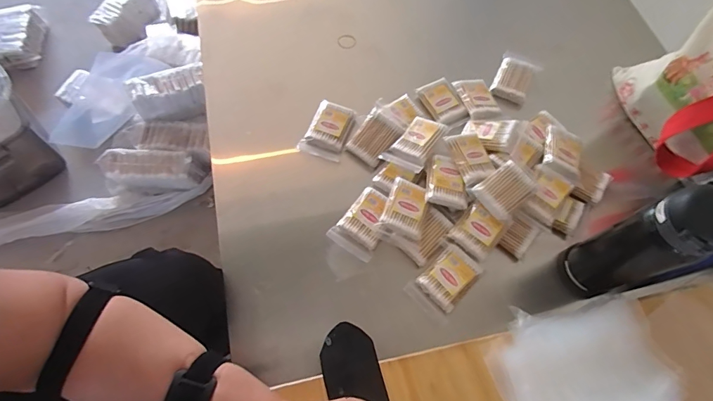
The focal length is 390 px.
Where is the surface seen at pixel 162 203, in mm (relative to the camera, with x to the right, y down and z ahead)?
(-490, 8, 995)

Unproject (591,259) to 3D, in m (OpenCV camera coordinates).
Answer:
(0.282, 0.071, 0.475)

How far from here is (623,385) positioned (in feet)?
1.310

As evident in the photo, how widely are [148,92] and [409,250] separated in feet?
2.577

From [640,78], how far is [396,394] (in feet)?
1.884

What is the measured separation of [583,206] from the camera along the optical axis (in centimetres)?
54.8

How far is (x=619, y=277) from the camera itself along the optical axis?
447 millimetres

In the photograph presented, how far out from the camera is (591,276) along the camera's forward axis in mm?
495

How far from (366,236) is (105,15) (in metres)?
1.140

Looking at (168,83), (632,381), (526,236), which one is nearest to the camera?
(632,381)

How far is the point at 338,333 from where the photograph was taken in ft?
1.431

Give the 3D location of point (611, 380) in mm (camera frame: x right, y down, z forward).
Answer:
(258, 183, 400)

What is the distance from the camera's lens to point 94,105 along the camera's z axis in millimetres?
1018

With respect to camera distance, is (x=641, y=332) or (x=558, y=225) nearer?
(x=641, y=332)

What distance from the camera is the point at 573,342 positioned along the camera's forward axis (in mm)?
413

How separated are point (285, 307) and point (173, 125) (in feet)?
2.299

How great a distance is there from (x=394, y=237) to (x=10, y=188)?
1040 millimetres

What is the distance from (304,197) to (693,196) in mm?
426

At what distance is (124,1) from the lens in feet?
3.871

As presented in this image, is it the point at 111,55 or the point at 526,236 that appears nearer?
the point at 526,236

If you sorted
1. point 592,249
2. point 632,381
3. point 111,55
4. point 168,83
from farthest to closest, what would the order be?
point 111,55 > point 168,83 > point 592,249 > point 632,381

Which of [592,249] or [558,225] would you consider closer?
[592,249]

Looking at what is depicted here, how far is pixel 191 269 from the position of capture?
0.467m
